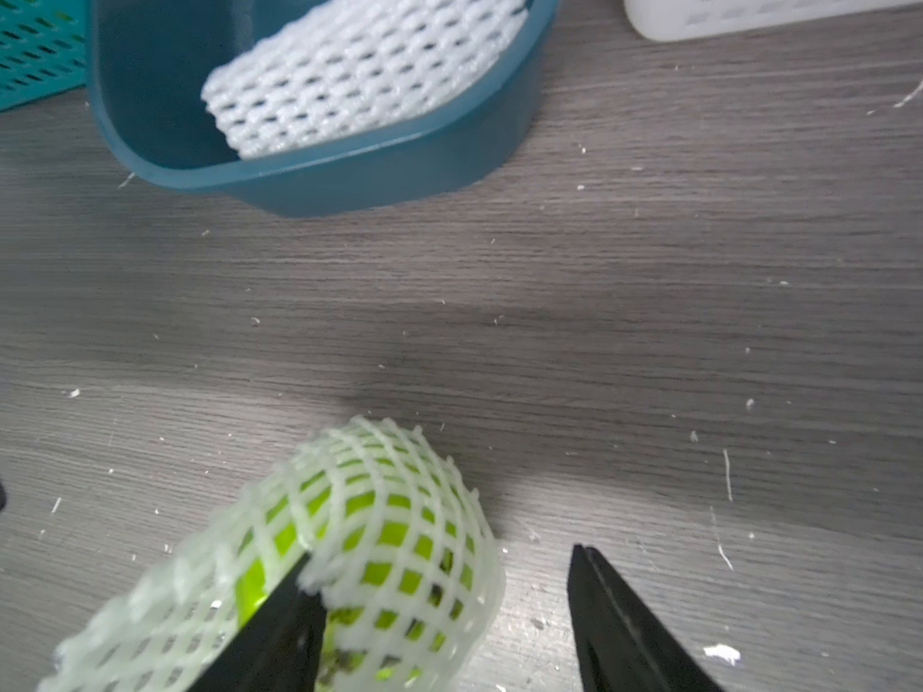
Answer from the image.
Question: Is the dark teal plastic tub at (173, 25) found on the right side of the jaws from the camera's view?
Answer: no

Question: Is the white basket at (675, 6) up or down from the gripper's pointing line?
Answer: up

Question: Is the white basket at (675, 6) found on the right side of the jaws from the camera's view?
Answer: yes

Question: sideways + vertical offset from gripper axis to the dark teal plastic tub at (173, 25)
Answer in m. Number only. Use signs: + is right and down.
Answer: (-0.117, -0.121)

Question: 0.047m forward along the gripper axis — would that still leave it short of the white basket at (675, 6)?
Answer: yes

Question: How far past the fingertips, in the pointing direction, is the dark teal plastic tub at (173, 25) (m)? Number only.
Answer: 0.135

